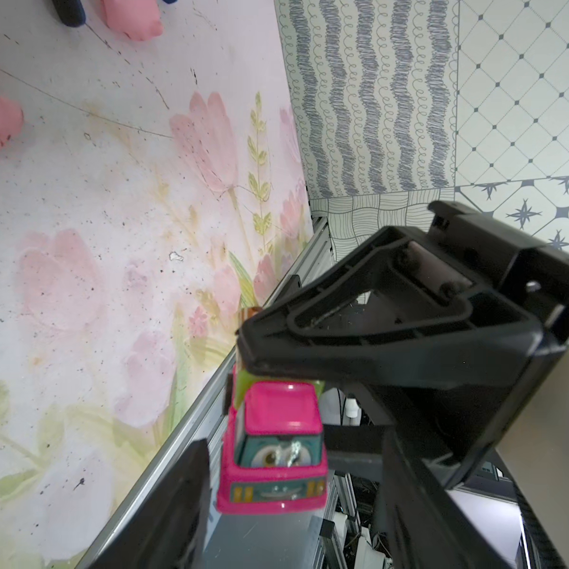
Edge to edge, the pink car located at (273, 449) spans 0.03 m.
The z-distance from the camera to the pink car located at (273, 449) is 0.08 m.
